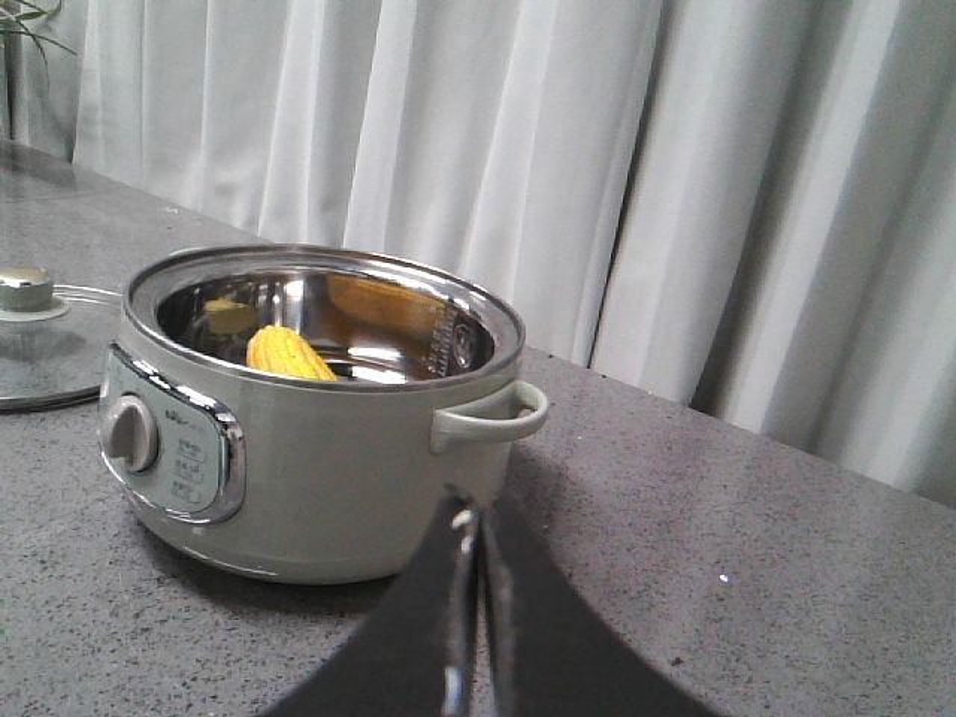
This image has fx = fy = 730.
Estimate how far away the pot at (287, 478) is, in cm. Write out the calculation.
Actual size ≈ 22.3 cm
Opposite edges: (101, 389), (512, 441)
Apparent size = √((512 − 101)² + (441 − 389)²) = 414 px
Distance = focal length × actual size / apparent size = 730 × 22.3 / 414 = 39.3 cm
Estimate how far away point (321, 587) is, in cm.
41.1
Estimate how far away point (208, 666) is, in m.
0.351
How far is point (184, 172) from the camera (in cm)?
113.5
